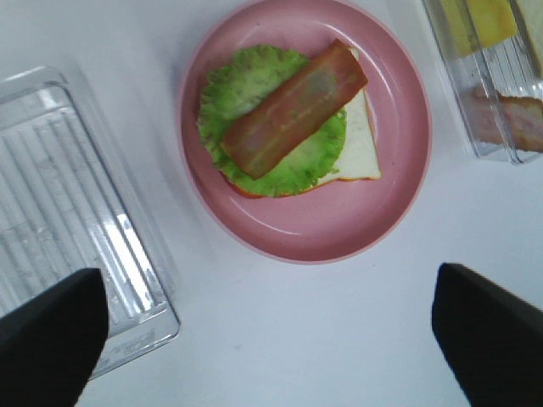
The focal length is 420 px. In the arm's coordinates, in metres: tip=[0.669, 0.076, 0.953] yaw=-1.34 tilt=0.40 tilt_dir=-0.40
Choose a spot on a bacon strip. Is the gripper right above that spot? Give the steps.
Bacon strip: at (294, 110)
Where the gripper would land: (196, 211)
Error right in the image ≈ 0.069 m
Error up in the image ≈ 0.080 m
Image right, in the arm's axes = (cos(yaw), sin(yaw)) = (cos(-1.34), sin(-1.34)) = (0.229, -0.973)
Image up, in the arm's axes = (-sin(yaw), cos(yaw)) = (0.973, 0.229)
Move = error right · image right + error up · image up = 0.069 · (0.229, -0.973) + 0.080 · (0.973, 0.229) = (0.094, -0.049) m
Target = tip + move = (0.669, 0.076) + (0.094, -0.049) = (0.763, 0.027) m
Length of the move = √(0.094² + (-0.049)²) = 0.106 m
Lined up (within 0.02 m)? 0.106 ≥ 0.02, so no
